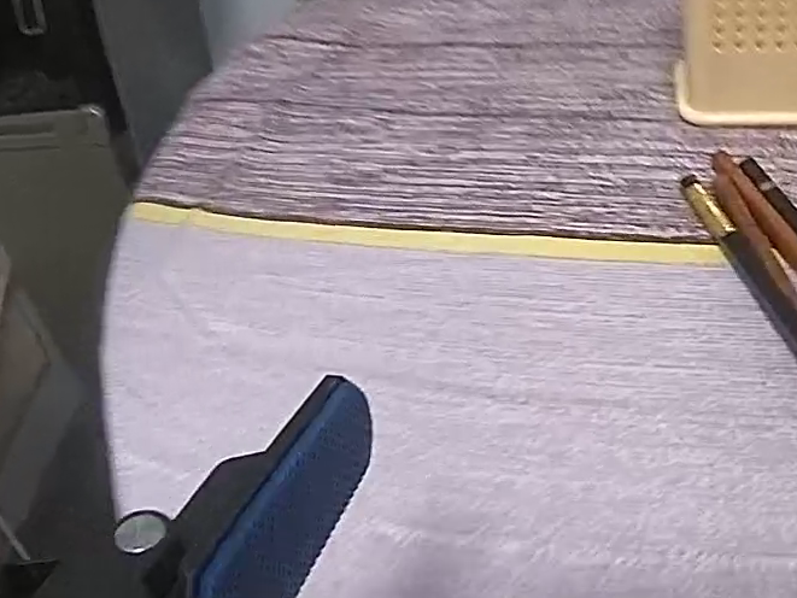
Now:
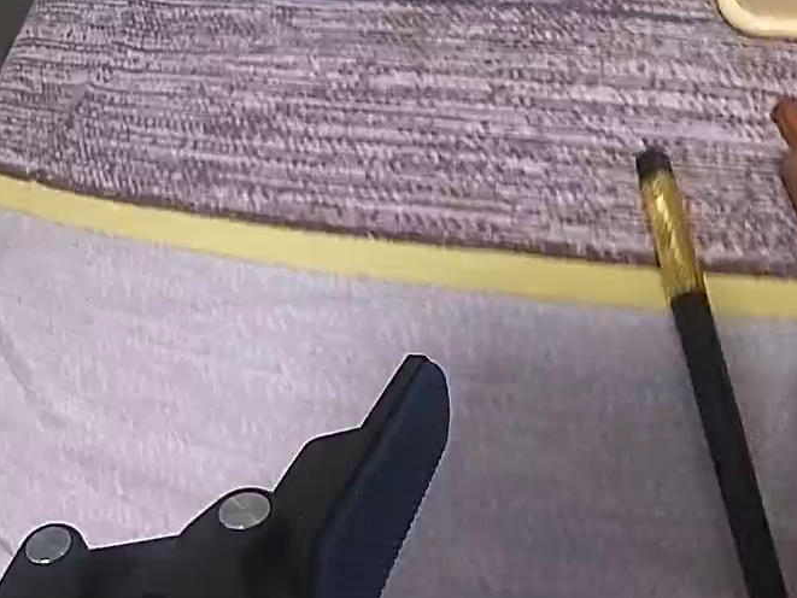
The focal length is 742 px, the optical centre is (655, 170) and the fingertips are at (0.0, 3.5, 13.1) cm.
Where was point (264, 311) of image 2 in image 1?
[374, 270]
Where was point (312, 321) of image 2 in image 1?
[407, 273]
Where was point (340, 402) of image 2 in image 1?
[423, 311]
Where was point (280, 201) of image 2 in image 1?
[387, 216]
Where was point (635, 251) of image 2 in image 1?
[620, 233]
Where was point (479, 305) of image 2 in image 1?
[518, 261]
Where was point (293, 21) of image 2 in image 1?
[390, 126]
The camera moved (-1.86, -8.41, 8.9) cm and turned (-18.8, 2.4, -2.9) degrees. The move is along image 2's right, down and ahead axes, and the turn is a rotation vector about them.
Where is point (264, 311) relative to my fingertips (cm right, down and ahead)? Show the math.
Same point in image 1: (374, 270)
Lens distortion: large, but it mostly cancels out here
With the camera's turn undone = (374, 270) rotated by (18.8, -2.4, 2.9) degrees = (335, 8)
Disparity in y = 8 - 311 = -303 px
Pixels from centre = 8 - 170 = -162 px
Depth = (focal length * move down - pixels from centre * move ahead) / disparity = (742 * (-8.41) - (-162) * 8.9) / (-303) = (-6240.22 - (-1441.8)) / (-303) = -4798.42 / (-303) = 15.8 cm
Right of the camera ~ -9.4 cm
Down from the camera ~ 3.4 cm
Offset = (right, down, depth) - fingertips = (-9.4, 3.4, 15.8) - (0.0, 3.5, 13.1) = (-9.4, -0.1, 2.7) cm
Would the fingertips close on that exact spot? no
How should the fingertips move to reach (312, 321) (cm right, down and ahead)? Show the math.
Same point in image 1: (407, 273)
Lens distortion: large, but it mostly cancels out here
With the camera's turn undone = (407, 273) rotated by (18.8, -2.4, 2.9) degrees = (370, 13)
Disparity in y = 13 - 321 = -308 px
Pixels from centre = 13 - 170 = -157 px
Depth = (focal length * move down - pixels from centre * move ahead) / disparity = (742 * (-8.41) - (-157) * 8.9) / (-308) = (-6240.22 - (-1397.3)) / (-308) = -4842.92 / (-308) = 15.7 cm
Right of the camera ~ -8.0 cm
Down from the camera ~ 3.5 cm
Offset = (right, down, depth) - fingertips = (-8.0, 3.5, 15.7) - (0.0, 3.5, 13.1) = (-8.0, 0.0, 2.6) cm
Would the fingertips close on that exact spot? no
